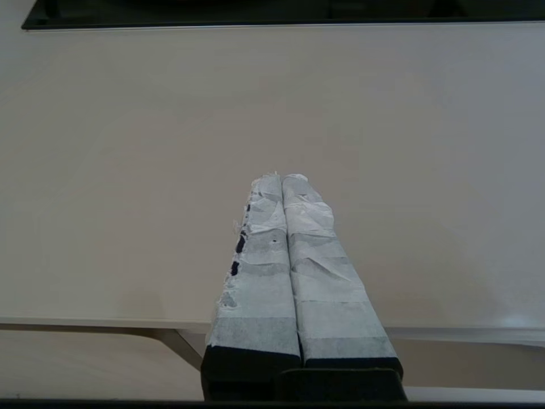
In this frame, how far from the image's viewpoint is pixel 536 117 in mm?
303

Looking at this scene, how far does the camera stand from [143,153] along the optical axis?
0.921 feet

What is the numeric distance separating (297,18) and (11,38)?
285 mm

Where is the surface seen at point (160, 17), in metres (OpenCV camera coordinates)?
(-0.112, -0.186, 0.364)

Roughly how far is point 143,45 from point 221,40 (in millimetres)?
75

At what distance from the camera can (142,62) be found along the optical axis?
0.336 meters

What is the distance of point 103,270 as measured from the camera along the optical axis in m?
0.228

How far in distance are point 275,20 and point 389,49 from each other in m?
0.113

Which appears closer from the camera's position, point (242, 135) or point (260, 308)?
point (260, 308)

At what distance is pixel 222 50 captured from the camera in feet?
1.135

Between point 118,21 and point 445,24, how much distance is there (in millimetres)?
320

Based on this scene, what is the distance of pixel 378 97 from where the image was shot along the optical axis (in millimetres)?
315

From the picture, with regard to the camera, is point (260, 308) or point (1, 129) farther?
point (1, 129)

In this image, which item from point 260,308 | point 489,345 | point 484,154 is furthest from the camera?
point 484,154

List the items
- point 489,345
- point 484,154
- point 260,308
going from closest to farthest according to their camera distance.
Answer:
point 260,308
point 489,345
point 484,154

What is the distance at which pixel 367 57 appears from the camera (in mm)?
341

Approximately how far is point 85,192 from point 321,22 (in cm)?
27.1

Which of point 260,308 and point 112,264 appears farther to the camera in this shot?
point 112,264

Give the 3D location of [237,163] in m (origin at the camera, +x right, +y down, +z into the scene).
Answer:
(-0.027, -0.031, 0.277)

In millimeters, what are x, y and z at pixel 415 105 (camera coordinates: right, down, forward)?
(116, -80, 310)

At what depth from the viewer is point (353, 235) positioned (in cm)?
24.7

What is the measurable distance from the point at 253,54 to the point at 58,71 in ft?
0.589

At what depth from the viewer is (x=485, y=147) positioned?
287 mm
